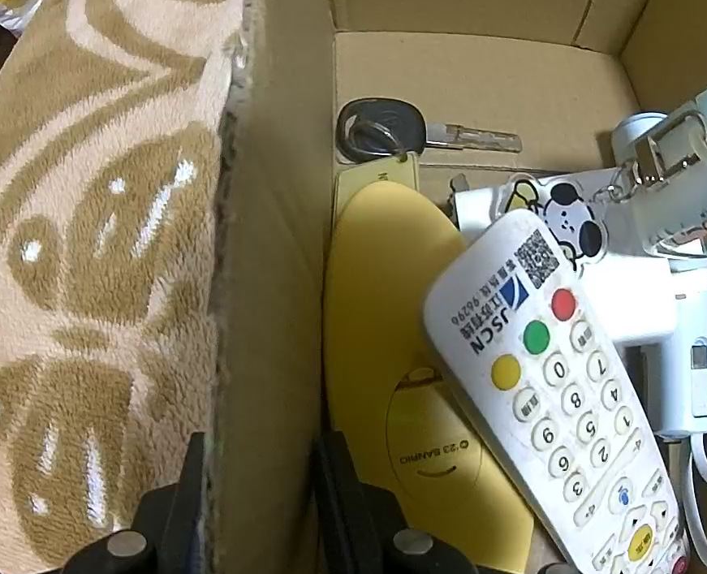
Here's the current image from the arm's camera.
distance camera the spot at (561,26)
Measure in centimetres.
18.7
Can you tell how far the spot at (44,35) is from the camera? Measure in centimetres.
25.9
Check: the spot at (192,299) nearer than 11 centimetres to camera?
no
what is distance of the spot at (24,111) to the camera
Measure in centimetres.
23.2
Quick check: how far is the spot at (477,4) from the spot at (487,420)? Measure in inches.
6.6
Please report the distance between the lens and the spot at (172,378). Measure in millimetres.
169
